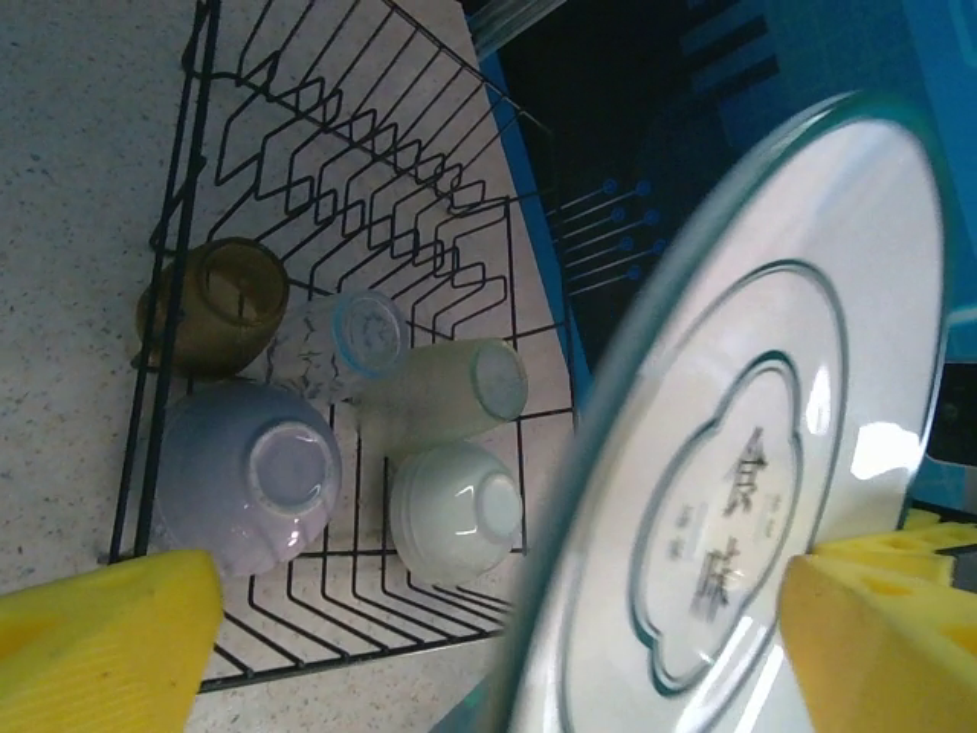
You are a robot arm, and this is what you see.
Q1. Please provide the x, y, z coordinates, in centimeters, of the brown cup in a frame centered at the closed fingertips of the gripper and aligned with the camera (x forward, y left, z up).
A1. (20.8, 14.0, 6.4)

